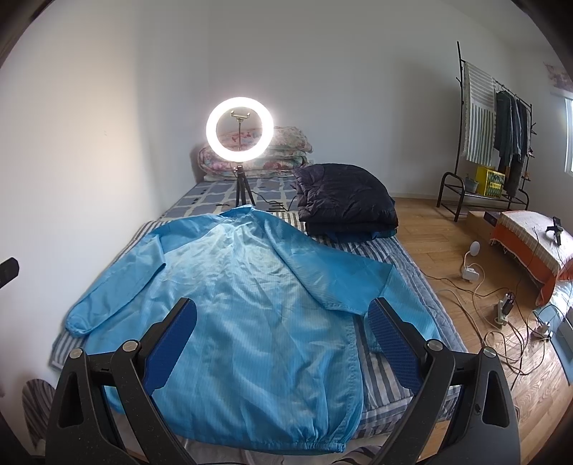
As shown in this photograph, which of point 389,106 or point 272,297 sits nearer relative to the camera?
point 272,297

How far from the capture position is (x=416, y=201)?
201.3 centimetres

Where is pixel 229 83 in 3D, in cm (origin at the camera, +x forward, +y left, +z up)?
(157.7, 48.6, 140.9)

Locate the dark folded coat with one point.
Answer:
[344, 197]

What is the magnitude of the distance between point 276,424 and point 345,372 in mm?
152

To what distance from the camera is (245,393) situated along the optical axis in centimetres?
30.0

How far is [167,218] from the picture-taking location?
0.985 m

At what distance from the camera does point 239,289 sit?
52.9cm

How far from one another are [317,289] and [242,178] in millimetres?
682

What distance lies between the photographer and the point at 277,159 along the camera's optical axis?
1.478m

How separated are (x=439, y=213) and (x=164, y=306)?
222.4 centimetres

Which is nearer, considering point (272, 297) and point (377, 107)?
point (272, 297)

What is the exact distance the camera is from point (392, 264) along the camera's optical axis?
58.8cm

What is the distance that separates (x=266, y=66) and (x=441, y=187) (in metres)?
2.051

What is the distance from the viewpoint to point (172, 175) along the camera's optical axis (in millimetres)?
1220

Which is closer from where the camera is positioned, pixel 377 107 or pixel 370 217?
pixel 370 217

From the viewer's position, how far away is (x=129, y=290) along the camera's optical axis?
521 millimetres

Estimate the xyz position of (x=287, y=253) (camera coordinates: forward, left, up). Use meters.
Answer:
(0.662, -0.010, -0.039)
